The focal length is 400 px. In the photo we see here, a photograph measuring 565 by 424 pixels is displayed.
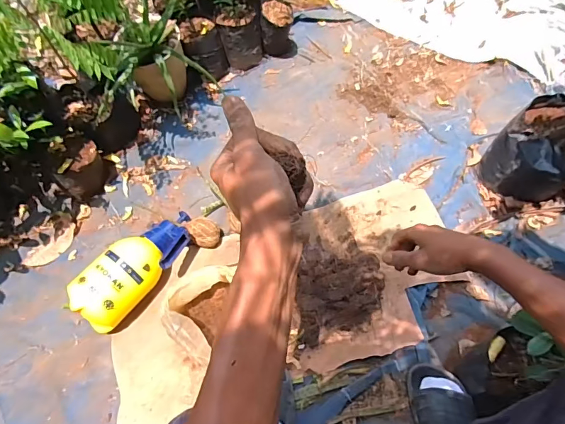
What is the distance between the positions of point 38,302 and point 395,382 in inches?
32.06

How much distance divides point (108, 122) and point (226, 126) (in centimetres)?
31.0

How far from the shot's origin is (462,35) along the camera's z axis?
1227 mm

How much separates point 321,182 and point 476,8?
0.80m

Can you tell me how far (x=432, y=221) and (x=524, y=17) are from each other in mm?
780

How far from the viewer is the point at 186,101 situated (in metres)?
1.14

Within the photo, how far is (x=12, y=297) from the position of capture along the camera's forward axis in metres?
0.92

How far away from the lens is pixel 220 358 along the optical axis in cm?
27.6

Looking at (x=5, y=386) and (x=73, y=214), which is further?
(x=73, y=214)

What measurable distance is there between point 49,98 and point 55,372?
728 mm

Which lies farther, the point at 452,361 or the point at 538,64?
the point at 538,64

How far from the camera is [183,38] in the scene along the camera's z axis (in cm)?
107.9

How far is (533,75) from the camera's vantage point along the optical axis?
1121 millimetres

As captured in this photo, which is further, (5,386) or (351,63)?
(351,63)

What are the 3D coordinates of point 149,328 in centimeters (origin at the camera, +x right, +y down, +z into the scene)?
(-29.9, 26.4, 88.4)

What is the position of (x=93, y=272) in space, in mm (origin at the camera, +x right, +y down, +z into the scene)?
(-393, 127, 814)

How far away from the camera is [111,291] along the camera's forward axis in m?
0.81

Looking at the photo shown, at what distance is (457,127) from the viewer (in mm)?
1053

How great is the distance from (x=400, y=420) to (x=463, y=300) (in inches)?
11.12

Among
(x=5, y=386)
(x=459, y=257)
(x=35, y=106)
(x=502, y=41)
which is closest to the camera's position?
(x=459, y=257)

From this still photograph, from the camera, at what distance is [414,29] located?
49.71 inches

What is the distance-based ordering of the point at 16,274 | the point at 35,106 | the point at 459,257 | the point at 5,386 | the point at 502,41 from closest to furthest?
the point at 459,257, the point at 5,386, the point at 16,274, the point at 35,106, the point at 502,41

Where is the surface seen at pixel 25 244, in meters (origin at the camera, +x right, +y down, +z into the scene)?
(-0.647, 0.082, 0.980)
